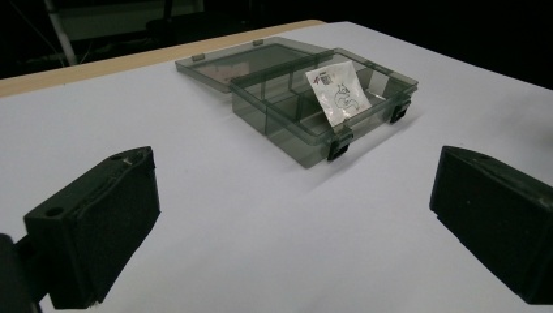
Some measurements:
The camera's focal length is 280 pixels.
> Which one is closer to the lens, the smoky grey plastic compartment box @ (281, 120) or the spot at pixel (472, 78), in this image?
the smoky grey plastic compartment box @ (281, 120)
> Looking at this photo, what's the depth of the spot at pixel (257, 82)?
34.5 centimeters
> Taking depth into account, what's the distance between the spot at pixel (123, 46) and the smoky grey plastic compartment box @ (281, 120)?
189.0 centimeters
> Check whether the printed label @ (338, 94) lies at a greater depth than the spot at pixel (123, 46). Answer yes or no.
no
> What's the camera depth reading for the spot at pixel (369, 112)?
29.5 centimeters
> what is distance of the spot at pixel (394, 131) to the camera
33.9 centimeters
